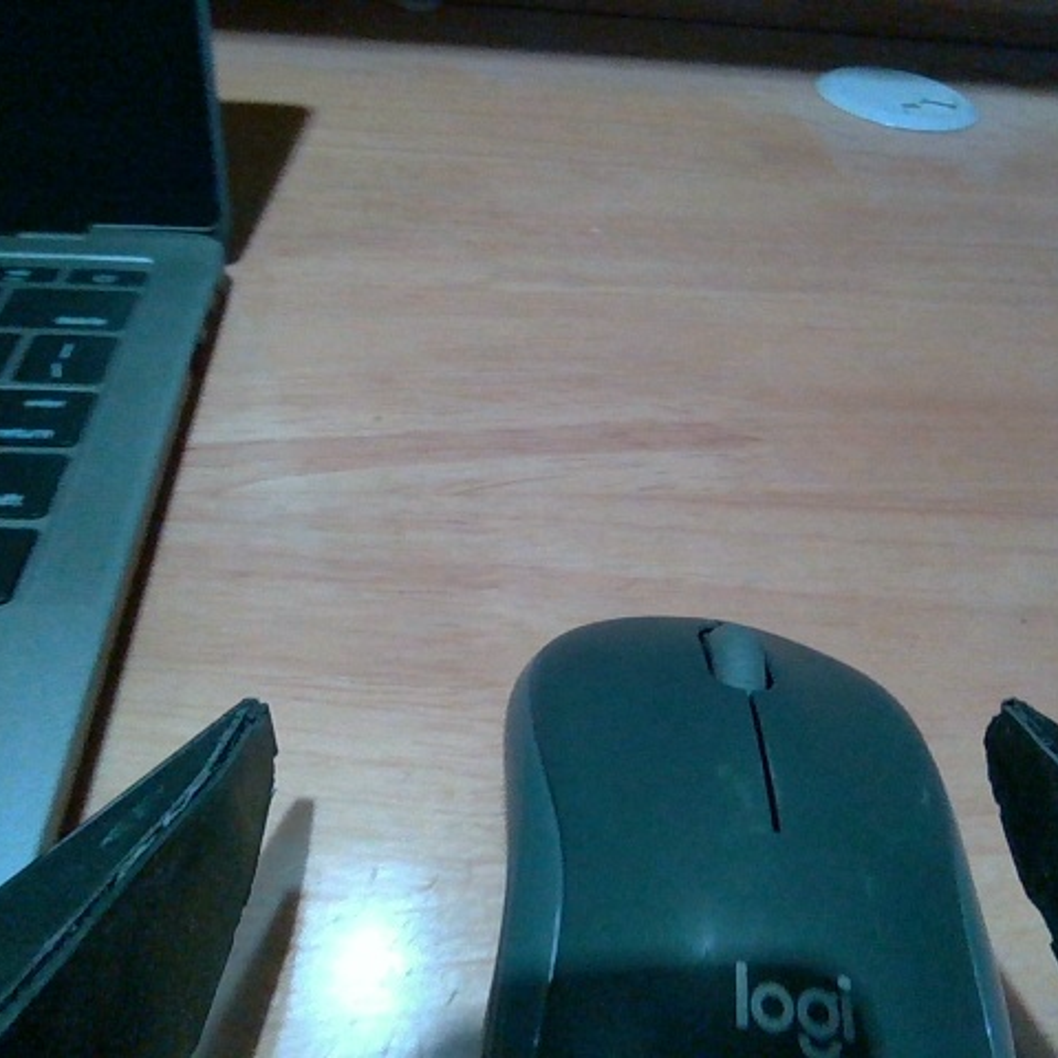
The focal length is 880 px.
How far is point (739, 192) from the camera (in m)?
0.298
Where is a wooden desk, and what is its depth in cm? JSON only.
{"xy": [730, 397], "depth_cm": 21.1}
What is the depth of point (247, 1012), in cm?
10.9
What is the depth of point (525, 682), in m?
0.117
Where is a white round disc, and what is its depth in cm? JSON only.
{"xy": [895, 100], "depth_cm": 37.2}
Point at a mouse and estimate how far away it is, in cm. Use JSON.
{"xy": [739, 851], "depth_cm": 9.1}
